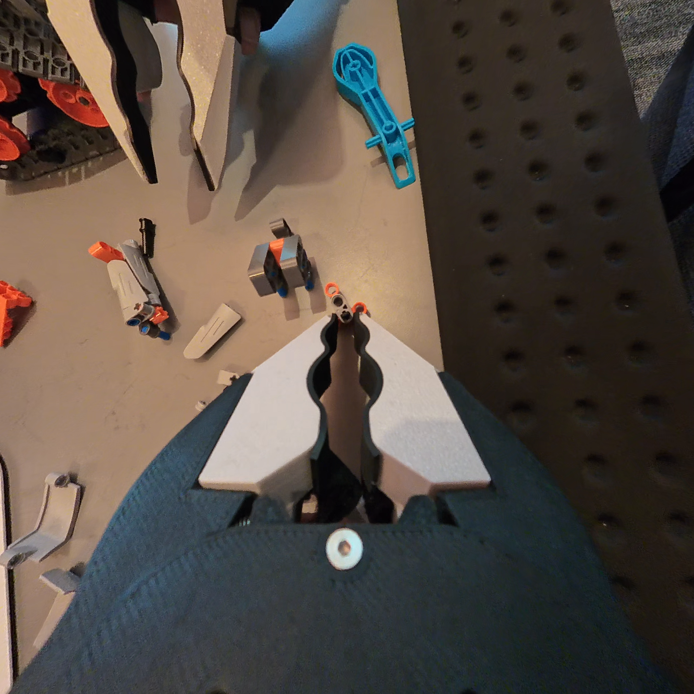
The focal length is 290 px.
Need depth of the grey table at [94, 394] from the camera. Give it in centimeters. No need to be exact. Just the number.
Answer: 19
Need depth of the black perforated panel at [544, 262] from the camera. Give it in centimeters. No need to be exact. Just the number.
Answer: 13
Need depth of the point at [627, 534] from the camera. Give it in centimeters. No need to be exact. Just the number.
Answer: 11
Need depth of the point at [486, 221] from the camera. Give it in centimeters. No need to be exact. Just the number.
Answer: 14
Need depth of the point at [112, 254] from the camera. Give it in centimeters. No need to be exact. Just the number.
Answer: 18
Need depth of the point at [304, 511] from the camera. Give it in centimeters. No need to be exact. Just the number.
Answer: 15
